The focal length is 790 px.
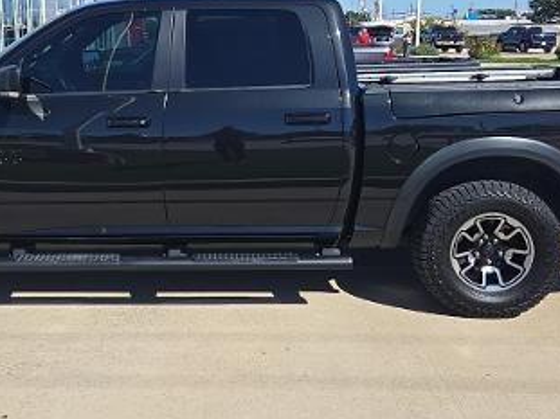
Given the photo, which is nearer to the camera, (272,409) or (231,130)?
(272,409)

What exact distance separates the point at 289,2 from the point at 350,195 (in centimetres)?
122

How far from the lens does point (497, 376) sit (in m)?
4.21

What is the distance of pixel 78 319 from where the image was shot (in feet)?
15.6

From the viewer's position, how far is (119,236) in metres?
4.69

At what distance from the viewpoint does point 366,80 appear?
527 centimetres

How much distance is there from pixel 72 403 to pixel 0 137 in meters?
1.63

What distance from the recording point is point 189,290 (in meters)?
5.26

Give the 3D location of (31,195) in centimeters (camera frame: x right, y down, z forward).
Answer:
(-147, -8, 454)

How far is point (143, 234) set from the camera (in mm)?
4699

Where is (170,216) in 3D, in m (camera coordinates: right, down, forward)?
(-0.66, 0.04, 4.67)

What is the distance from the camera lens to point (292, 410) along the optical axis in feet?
12.3

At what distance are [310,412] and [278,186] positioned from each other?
1.39m

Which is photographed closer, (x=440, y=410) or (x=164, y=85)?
(x=440, y=410)

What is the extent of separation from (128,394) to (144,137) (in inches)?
57.4

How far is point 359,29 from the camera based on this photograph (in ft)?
89.8

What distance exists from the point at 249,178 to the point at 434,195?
113 cm

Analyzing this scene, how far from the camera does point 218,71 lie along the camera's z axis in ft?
15.2

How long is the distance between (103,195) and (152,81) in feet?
2.40

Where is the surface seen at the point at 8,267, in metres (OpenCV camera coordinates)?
(-1.61, 0.34, 4.55)

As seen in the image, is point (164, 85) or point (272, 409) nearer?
point (272, 409)
